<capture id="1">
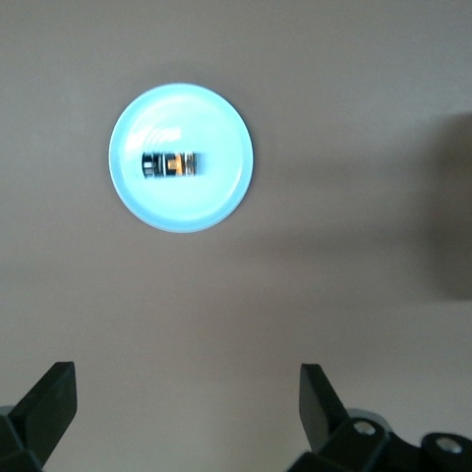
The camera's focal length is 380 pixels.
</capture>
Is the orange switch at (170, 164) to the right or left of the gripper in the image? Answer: Left.
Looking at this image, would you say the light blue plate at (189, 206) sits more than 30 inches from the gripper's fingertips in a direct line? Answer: No.
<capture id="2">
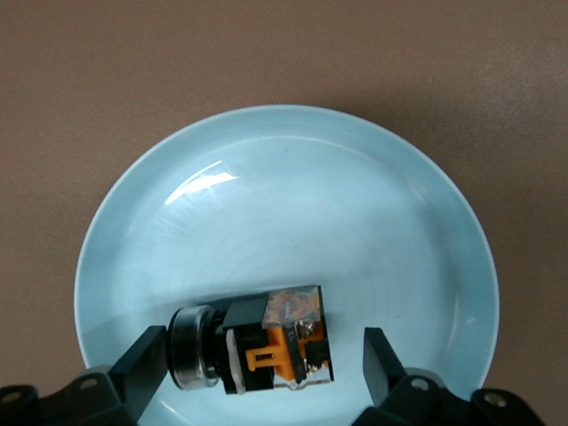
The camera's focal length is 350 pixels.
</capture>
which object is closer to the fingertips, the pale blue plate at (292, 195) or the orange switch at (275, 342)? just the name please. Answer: The orange switch.
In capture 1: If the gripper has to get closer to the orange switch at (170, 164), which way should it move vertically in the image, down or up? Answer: Up.
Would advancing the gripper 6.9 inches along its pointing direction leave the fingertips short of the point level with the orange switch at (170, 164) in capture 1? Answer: Yes.
